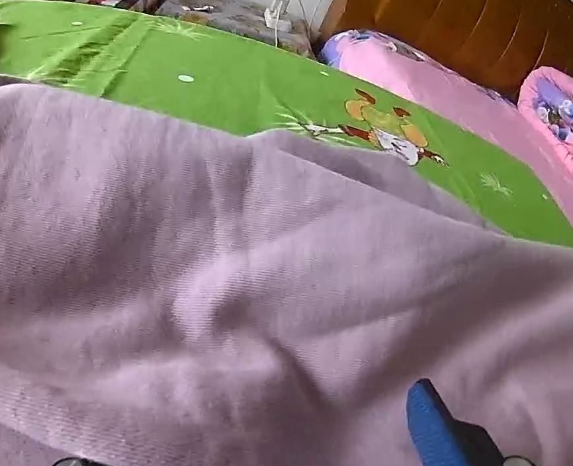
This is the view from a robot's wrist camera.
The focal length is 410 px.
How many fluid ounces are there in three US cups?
Three US cups equal 24 US fluid ounces.

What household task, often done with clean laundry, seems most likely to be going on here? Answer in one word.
Folding

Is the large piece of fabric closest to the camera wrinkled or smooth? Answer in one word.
Wrinkled

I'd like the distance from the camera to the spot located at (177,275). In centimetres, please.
13.9

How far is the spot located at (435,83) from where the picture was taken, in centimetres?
107.4

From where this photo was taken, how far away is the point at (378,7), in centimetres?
127.9

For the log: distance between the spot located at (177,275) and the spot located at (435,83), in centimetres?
114.0

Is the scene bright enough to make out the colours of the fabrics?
Yes, the scene is lit well enough for the fabric colours to be clearly seen.

